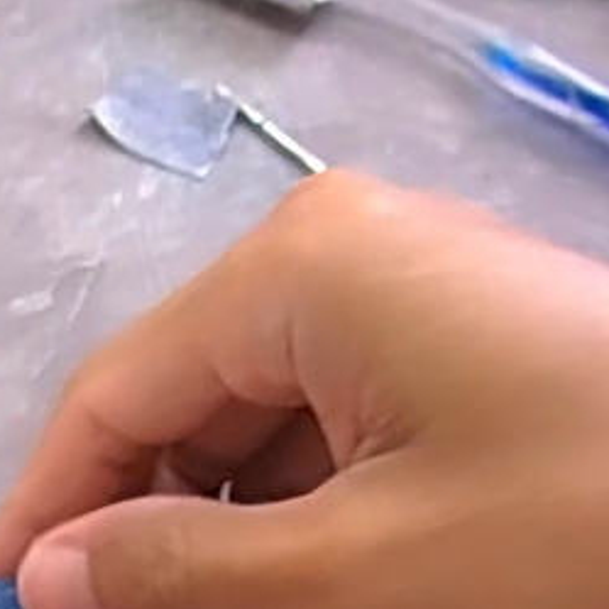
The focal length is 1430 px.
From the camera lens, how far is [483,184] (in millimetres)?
298

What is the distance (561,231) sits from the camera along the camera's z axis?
29.1 cm

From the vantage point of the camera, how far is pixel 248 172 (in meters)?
0.298

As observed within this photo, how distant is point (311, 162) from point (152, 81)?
1.59 inches

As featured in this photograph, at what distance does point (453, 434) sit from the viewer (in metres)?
0.179

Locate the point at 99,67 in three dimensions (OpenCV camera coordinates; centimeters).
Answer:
(-4.4, -5.1, 31.5)

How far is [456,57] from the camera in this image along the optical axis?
0.324 metres

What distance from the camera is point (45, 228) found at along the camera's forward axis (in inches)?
11.26

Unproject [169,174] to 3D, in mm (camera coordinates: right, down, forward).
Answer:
(-27, -26, 297)

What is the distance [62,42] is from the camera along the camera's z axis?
320 millimetres

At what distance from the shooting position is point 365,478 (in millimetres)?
186

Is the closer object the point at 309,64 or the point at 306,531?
the point at 306,531

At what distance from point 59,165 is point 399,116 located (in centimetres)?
7.3

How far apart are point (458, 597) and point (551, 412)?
0.026m

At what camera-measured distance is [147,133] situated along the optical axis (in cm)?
30.2

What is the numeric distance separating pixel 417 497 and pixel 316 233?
3.8cm

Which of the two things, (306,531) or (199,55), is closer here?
(306,531)

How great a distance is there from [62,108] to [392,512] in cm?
15.6

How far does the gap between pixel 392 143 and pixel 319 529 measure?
13.6 cm

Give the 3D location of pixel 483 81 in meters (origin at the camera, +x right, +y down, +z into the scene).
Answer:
(0.039, -0.049, 0.319)
